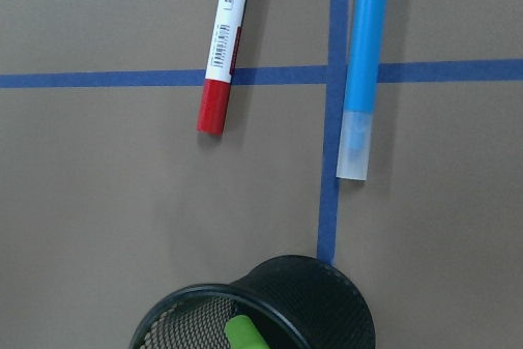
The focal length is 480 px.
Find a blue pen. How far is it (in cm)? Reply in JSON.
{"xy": [359, 106], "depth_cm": 24.1}
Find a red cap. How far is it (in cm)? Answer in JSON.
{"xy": [214, 90], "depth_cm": 27.6}
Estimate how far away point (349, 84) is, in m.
0.244
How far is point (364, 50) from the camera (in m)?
0.240
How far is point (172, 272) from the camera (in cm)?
30.2
